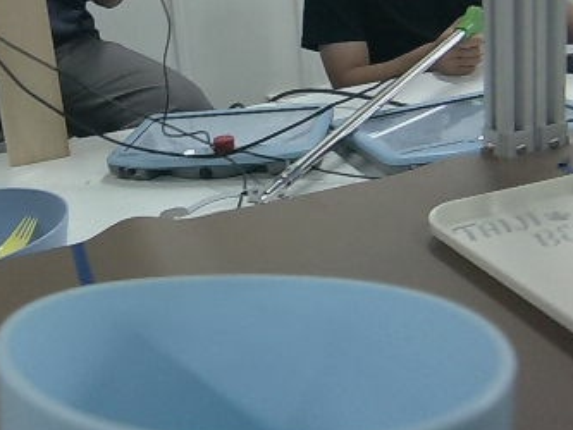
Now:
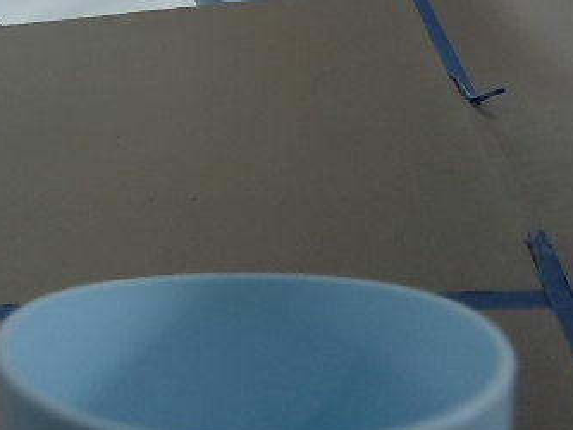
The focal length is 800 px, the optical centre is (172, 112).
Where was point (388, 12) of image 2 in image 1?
[50, 285]
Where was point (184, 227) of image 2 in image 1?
out of view
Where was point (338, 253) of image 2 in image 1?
out of view
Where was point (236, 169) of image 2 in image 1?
out of view
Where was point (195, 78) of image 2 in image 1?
out of view
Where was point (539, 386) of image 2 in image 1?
out of view
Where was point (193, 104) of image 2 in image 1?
out of view
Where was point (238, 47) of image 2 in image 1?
out of view
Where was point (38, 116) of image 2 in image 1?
out of view
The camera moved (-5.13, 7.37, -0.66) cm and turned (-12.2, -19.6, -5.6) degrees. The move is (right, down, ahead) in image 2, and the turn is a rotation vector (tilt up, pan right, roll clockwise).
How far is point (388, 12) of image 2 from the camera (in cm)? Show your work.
Match in image 1: (50, 285)
Lens distortion: small
Without the rotation = (50, 285) rotated by (12.2, 19.6, 5.6) degrees = (319, 112)
Shift in y = 112 - 12 = 100 px
Pixels from centre = 112 - 112 = 0 px
Depth = (focal length · move down - pixels from centre · move ahead) / shift = (800 · 7.37 - 0 · (-0.66)) / 100 = (5896 - 0) / 100 = 5896 / 100 = 59.0 cm
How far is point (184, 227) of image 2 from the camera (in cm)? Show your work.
Match in image 1: out of view, so can't triangulate
Depth ≈ 36.6 cm
